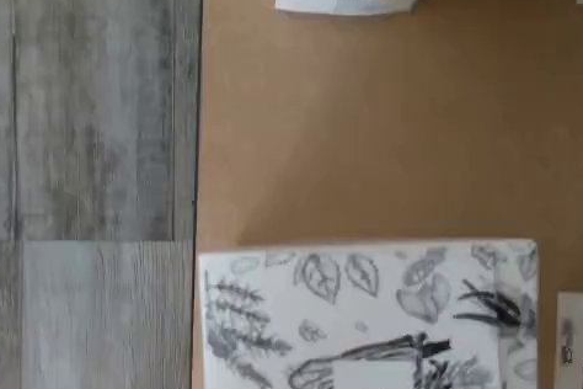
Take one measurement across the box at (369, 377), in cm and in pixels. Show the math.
Actual size ≈ 6.1 cm
Opposite edges: (206, 377), (535, 377)
Size in pixels = 535 - 206 = 329 px
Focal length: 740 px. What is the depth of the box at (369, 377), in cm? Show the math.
Depth = focal length * actual size / size in pixels = 740 * 6.1 / 329 = 13.7 cm
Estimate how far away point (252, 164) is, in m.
0.324
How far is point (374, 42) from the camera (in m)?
0.322
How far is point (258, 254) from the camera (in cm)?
14.2
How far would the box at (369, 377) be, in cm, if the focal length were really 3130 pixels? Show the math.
Depth = focal length * actual size / size in pixels = 3130 * 6.1 / 329 = 58.0 cm
